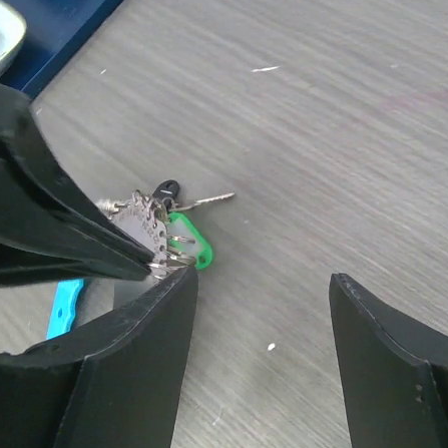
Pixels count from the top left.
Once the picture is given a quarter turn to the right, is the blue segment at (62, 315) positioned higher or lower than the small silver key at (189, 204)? higher
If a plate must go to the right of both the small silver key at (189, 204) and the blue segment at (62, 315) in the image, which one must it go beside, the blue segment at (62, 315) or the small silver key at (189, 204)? the small silver key
